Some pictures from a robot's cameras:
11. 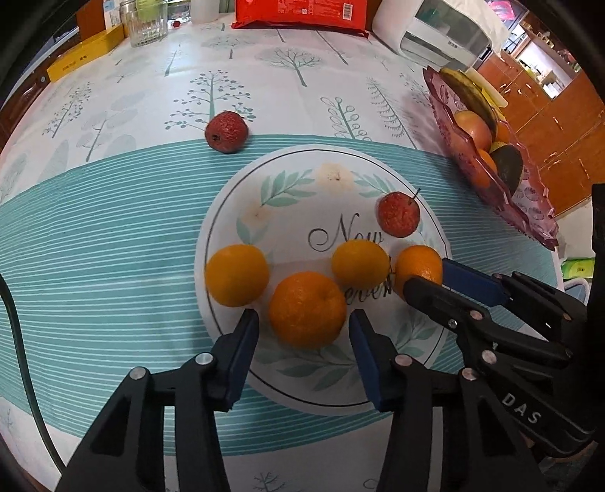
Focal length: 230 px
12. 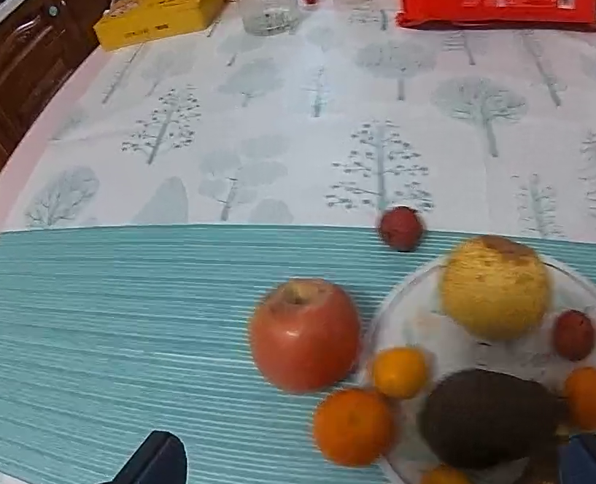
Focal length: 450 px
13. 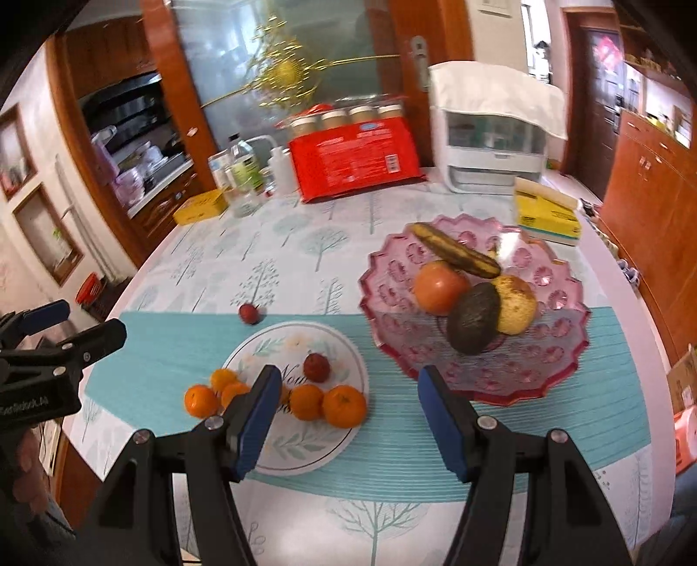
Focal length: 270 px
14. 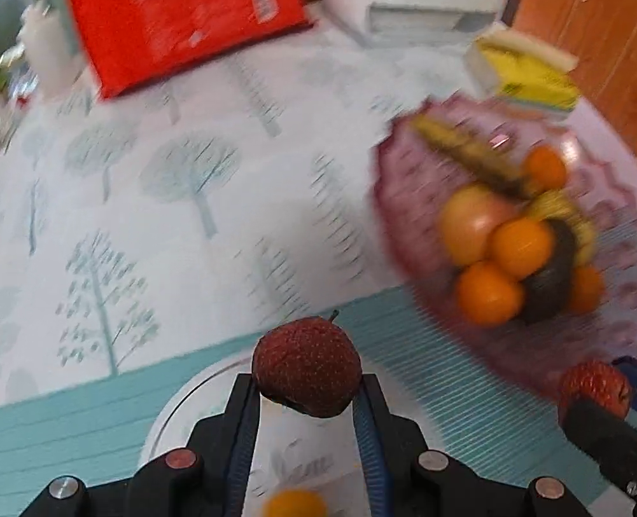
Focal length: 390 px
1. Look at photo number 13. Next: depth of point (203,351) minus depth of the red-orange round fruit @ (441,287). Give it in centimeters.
6.9 centimetres.
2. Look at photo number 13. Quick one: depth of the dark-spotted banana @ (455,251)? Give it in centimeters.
28.1 centimetres.
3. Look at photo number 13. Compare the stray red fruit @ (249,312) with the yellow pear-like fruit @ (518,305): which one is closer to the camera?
The yellow pear-like fruit.
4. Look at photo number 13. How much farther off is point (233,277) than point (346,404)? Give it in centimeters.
21.8 centimetres.
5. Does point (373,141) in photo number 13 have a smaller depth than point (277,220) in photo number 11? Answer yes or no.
No.
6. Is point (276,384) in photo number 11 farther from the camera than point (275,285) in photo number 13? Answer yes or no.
No.
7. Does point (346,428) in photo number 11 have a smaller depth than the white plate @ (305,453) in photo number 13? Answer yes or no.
Yes.
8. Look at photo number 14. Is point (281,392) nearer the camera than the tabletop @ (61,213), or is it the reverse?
Point (281,392).
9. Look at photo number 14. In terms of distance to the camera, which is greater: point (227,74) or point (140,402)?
Point (227,74).
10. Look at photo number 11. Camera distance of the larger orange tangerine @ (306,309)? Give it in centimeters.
10.3 centimetres.
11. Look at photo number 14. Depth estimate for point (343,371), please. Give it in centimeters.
10.5 centimetres.
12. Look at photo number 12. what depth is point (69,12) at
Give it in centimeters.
136.5 centimetres.
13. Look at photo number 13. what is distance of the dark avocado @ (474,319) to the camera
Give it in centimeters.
24.5 centimetres.
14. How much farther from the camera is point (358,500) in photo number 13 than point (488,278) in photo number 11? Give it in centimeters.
8.8 centimetres.
